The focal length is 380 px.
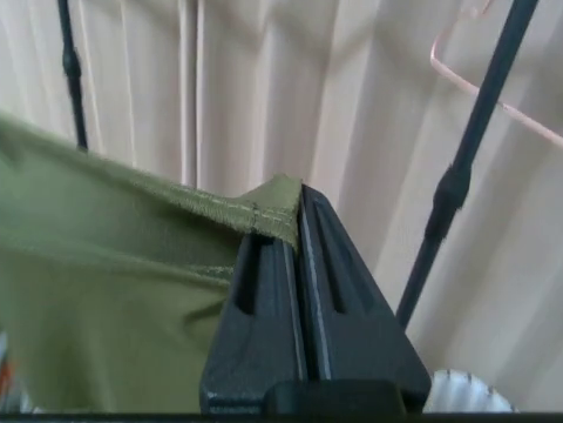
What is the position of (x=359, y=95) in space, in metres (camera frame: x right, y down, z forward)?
(0.140, -0.208, 0.695)

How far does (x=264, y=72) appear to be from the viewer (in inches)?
27.60

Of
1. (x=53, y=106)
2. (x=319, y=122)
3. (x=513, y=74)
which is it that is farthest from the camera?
(x=53, y=106)

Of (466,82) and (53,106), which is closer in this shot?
(466,82)

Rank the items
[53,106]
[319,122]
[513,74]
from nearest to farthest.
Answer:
1. [513,74]
2. [319,122]
3. [53,106]

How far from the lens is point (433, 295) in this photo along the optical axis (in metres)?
0.792

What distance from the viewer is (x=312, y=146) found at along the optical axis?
758mm

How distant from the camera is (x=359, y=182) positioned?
0.757 m

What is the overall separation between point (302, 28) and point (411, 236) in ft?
1.404

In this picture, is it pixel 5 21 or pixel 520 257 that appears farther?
pixel 5 21

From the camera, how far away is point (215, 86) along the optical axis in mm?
754

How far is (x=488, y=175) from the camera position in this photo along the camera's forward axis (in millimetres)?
640

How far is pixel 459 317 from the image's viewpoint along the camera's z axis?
0.790 metres

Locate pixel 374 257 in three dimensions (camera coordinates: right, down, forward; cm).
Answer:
(19.3, 9.6, 80.3)

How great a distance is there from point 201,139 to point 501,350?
2.478ft

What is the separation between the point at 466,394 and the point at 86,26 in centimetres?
105.6

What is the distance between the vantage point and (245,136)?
0.833m

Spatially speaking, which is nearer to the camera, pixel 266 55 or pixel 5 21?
pixel 266 55

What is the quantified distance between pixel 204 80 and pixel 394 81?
0.355 meters

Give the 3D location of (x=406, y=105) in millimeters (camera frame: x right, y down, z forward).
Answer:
(205, -175, 638)

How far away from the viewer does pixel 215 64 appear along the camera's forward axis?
73.0 cm

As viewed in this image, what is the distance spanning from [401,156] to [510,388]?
56.2 cm

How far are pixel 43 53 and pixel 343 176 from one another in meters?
0.781
